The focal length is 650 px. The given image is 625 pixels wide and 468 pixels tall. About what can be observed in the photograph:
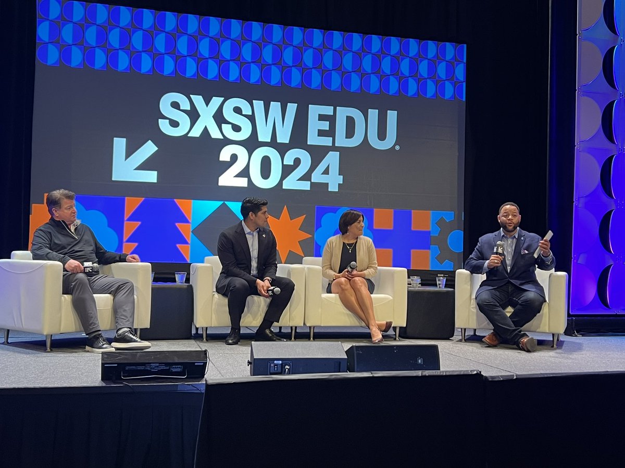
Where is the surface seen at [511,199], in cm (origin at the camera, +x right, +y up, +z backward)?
(206, 36, -670)

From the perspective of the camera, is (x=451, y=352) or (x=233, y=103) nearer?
(x=451, y=352)

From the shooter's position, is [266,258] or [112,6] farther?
[112,6]

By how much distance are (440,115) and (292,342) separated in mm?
4606

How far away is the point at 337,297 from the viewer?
4852 millimetres

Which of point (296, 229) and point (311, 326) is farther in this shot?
point (296, 229)

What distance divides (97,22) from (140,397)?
4431 mm

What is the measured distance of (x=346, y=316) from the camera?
15.9 feet

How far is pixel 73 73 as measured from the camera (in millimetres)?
5512

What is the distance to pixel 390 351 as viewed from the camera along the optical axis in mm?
2281

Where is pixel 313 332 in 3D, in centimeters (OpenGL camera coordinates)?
(1, -78, -514)

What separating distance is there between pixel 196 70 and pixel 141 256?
5.70 feet

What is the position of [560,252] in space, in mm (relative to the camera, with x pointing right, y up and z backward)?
(2298, -171, -5988)

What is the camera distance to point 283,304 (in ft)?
15.2

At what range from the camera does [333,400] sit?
147 cm

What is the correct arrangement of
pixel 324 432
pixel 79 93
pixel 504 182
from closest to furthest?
pixel 324 432 → pixel 79 93 → pixel 504 182

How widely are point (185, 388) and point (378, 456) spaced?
76 centimetres

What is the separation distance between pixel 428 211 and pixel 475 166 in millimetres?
708

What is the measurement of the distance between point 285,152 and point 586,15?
3.14m

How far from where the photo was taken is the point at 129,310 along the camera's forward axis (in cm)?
416

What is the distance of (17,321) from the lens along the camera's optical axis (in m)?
4.00

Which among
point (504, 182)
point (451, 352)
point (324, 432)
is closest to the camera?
point (324, 432)

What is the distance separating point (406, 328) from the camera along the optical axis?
5133 mm
